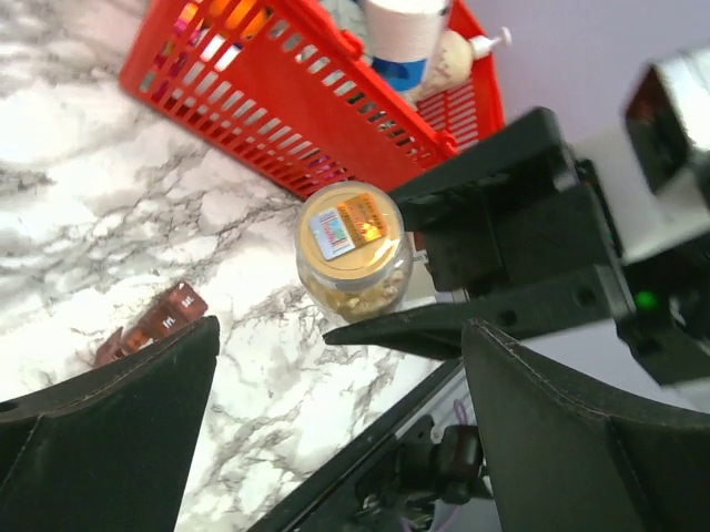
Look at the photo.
The real-world distance between the spot at pixel [81, 303] and the spot at pixel [534, 60] is approximately seventy centimetres.
The distance separating the spot at pixel [480, 295] and the spot at pixel [282, 246] is roughly thirty-eight centimetres.
As for the spot at pixel [534, 60] and the spot at pixel [533, 464], the farther away is the spot at pixel [534, 60].
From the spot at pixel [533, 464] to the spot at pixel [586, 116] it is seventy centimetres.
